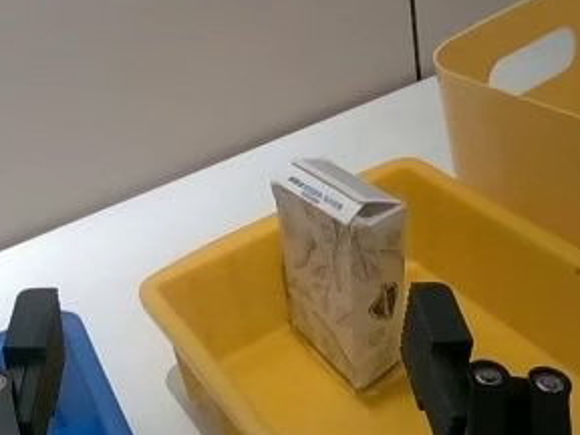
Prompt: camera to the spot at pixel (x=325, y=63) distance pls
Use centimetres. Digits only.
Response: 66.2

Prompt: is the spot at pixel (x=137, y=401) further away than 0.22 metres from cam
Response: yes

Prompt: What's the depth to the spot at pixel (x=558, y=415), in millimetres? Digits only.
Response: 146

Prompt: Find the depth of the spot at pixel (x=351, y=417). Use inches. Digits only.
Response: 15.8

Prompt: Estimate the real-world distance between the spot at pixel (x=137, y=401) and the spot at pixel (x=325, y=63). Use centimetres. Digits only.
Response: 33.9

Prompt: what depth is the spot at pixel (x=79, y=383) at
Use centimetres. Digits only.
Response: 40.8

